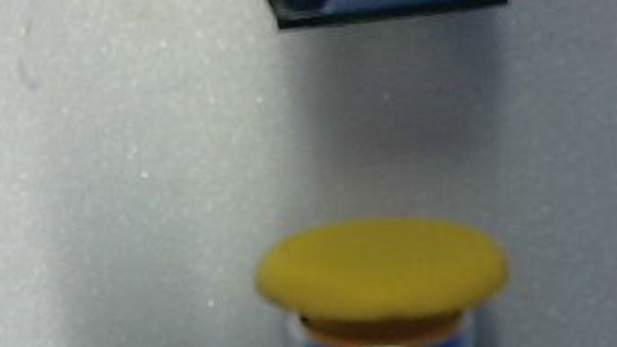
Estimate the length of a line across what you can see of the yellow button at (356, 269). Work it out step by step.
Real size ≈ 3.9 cm
Edge pixels: (258, 269), (504, 269)
Apparent size = 504 − 258 = 246 px
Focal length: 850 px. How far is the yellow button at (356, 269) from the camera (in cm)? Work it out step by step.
Depth = focal length × real size / apparent size = 850 × 3.9 / 246 = 13.5 cm
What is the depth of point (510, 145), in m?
0.149
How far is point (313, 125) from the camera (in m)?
0.148
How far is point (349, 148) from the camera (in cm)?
14.8
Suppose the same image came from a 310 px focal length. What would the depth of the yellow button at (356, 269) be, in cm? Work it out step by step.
Depth = focal length × real size / apparent size = 310 × 3.9 / 246 = 4.9 cm
